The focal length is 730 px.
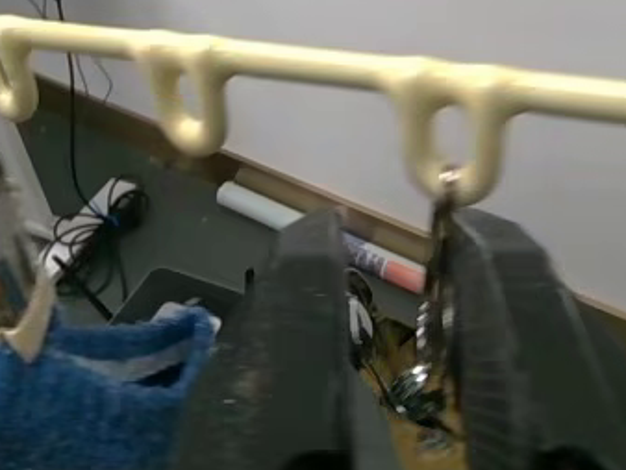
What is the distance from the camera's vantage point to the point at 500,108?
0.089m

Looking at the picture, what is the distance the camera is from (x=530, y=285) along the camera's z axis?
7.8 centimetres

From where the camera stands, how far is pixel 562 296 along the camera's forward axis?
0.077 metres

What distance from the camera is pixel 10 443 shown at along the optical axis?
12.8cm

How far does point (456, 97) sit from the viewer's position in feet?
0.295

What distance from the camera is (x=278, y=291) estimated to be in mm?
78

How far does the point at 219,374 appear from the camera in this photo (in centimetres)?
6.9

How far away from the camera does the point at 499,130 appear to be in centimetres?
9.2

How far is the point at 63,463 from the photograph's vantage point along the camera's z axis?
13.2 cm
